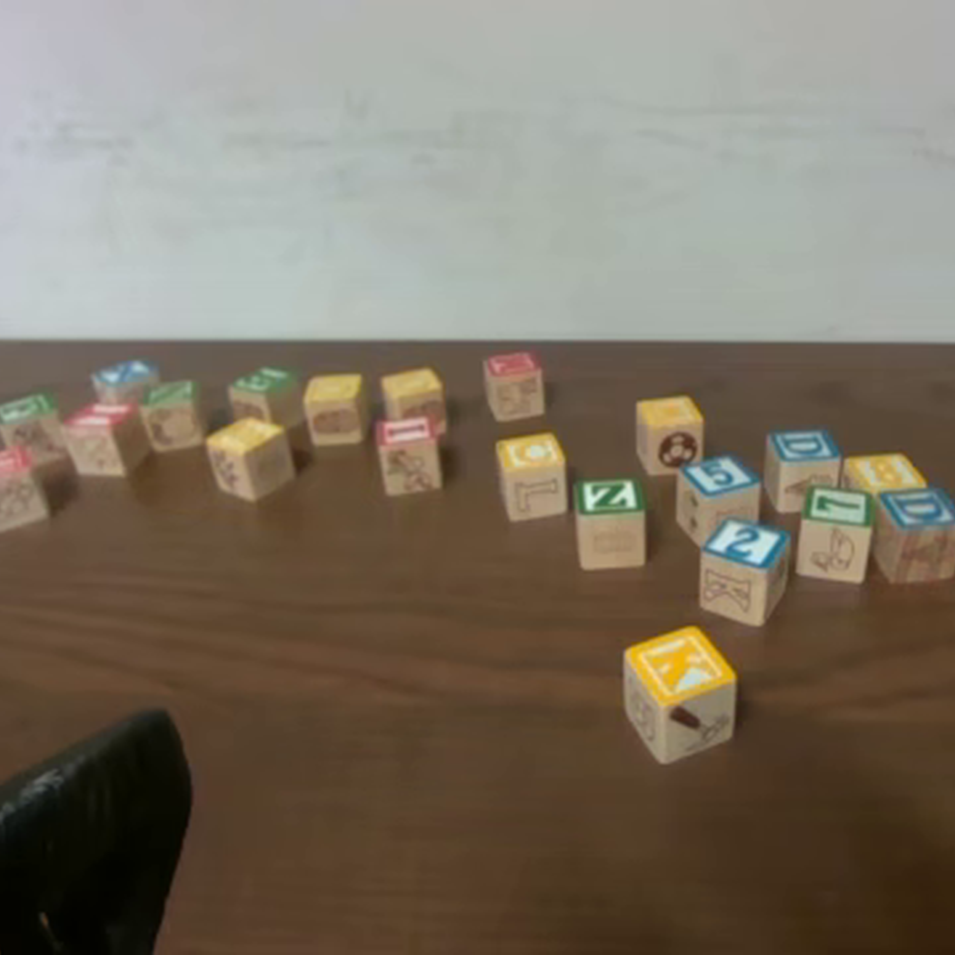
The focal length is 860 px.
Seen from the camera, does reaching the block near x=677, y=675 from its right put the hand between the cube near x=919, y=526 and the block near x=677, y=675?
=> yes
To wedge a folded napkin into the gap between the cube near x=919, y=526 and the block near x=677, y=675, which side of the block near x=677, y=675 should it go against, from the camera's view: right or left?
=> right
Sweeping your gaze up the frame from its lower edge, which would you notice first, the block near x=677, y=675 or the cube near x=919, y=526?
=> the block
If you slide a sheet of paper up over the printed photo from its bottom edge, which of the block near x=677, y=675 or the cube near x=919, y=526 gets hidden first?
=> the block
